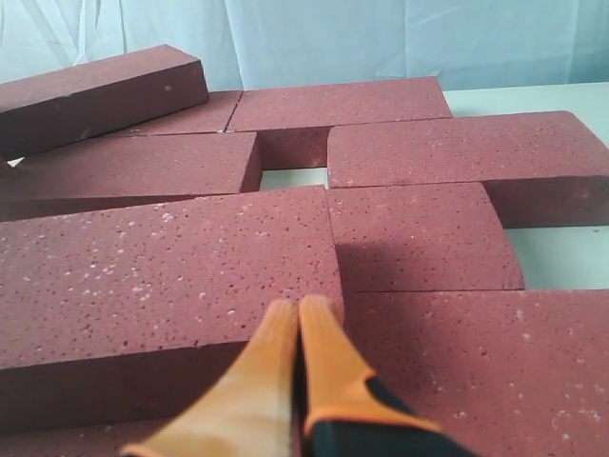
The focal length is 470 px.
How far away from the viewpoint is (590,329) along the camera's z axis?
0.26 meters

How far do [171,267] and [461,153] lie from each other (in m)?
0.28

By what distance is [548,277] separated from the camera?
1.171 feet

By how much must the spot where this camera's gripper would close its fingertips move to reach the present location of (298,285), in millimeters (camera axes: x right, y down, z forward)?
(-2, 6, 111)

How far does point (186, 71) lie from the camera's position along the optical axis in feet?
1.76

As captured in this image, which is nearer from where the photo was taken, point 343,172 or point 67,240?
point 67,240

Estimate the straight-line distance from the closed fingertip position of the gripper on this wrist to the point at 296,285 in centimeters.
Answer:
11.1

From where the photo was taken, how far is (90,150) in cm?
49.5

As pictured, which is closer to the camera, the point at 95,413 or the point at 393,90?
the point at 95,413

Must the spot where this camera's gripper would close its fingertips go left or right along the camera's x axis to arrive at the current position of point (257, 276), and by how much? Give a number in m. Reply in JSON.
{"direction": "left", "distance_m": 0.023}

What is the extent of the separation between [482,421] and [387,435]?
0.613ft

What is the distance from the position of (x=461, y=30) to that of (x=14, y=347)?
63.8 cm

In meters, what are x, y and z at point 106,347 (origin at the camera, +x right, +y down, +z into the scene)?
(-0.089, 0.063, 0.213)

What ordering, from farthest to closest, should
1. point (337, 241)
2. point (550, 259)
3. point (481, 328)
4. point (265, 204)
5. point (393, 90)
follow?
point (393, 90) → point (550, 259) → point (337, 241) → point (265, 204) → point (481, 328)

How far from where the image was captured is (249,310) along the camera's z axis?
0.22m

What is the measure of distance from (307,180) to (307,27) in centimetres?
28.2

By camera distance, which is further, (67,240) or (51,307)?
(67,240)

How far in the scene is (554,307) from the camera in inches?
10.62

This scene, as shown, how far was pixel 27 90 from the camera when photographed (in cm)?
51.1

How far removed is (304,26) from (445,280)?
1.603 feet

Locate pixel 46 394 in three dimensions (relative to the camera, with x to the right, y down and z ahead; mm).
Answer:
(-121, 87, 223)

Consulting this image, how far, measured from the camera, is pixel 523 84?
0.68 metres

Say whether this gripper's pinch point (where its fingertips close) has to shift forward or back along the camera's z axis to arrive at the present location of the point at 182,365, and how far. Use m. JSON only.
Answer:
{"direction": "forward", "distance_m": 0.095}

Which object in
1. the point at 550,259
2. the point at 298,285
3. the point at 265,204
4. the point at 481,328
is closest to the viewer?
the point at 298,285

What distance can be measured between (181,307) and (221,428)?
17.1 cm

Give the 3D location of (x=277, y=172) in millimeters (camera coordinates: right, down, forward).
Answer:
(-28, -40, 519)

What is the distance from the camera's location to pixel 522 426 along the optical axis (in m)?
0.22
